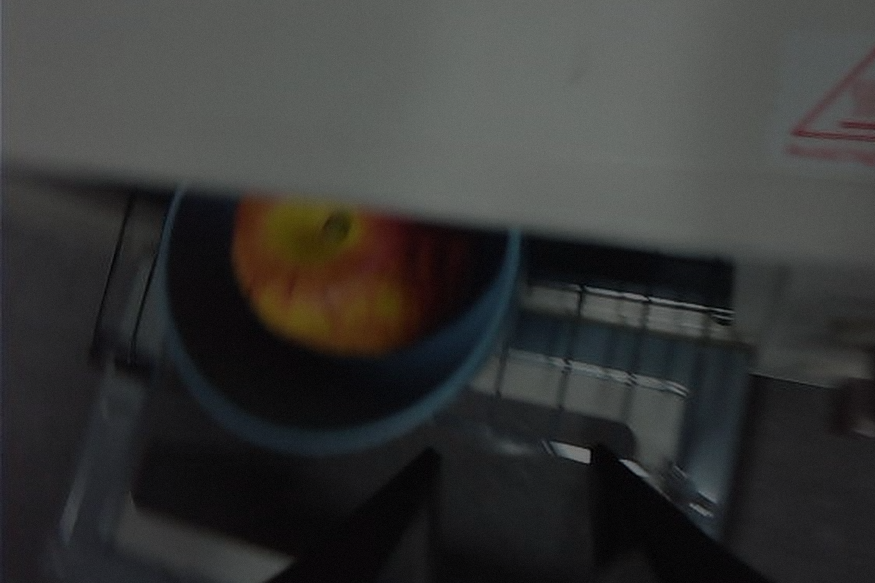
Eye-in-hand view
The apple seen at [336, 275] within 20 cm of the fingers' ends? Yes
